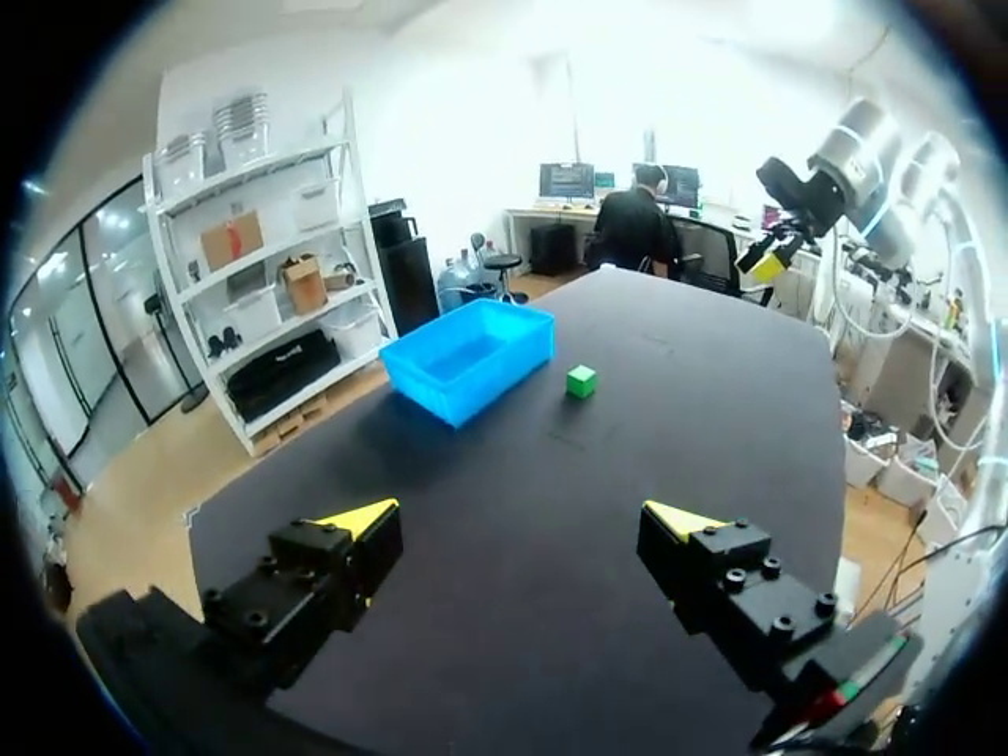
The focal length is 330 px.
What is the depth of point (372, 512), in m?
0.09
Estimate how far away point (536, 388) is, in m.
0.47
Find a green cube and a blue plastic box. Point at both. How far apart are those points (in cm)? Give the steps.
Green cube: at (583, 377), depth ~ 44.1 cm
Blue plastic box: at (470, 339), depth ~ 59.2 cm
Gap in the image plane ~ 18.9 cm
Depth gap = 59.2 - 44.1 = 15.1 cm
Total distance = sqrt(gap in the image plane**2 + depth gap**2) = sqrt(18.9**2 + 15.1**2) = 24.2 cm
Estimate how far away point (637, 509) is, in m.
0.29
